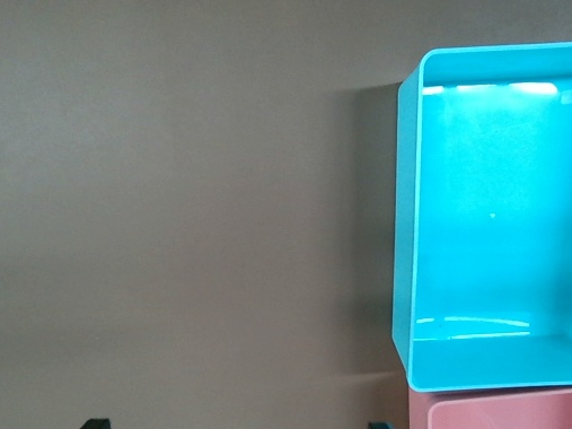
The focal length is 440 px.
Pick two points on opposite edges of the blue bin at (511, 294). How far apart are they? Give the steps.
Real size ≈ 31.5 cm
Edge pixels: (511, 46), (511, 386)
Size in pixels = 386 − 46 = 340 px
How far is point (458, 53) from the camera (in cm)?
36.4
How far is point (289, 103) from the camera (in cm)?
45.9
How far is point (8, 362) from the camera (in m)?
0.529
